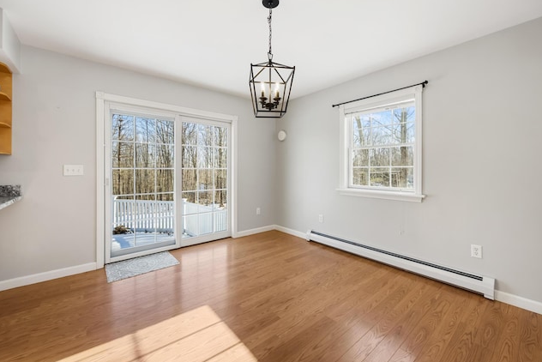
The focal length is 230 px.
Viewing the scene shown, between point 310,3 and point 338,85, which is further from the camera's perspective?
point 338,85

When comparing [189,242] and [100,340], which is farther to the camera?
[189,242]

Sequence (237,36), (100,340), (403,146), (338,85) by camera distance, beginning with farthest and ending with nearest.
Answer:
(338,85) > (403,146) > (237,36) > (100,340)

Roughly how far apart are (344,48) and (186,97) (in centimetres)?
234

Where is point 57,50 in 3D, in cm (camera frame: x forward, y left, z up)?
(259, 236, 145)

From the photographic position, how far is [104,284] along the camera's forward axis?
99.6 inches

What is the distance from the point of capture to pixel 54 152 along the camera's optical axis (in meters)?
2.62

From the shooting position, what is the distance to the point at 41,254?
2574mm

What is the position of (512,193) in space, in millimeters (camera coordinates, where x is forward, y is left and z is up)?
(2176, -2245, -115)

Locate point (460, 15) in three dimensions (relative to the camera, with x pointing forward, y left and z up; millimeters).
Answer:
(2014, -1630, 1432)

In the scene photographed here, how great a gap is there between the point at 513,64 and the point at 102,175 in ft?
14.8

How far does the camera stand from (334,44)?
2.49 meters

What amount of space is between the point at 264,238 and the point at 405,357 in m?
2.85

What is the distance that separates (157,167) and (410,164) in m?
3.45

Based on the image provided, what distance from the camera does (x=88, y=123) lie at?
9.24 feet

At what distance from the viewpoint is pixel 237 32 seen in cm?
227

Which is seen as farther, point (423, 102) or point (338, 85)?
point (338, 85)

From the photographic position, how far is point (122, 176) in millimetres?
3168

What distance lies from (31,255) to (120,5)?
268cm

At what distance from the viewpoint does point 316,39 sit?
2.39 meters

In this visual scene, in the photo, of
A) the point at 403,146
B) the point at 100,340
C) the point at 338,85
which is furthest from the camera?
the point at 338,85

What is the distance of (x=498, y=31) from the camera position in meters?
2.23

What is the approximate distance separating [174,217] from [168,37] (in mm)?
2403
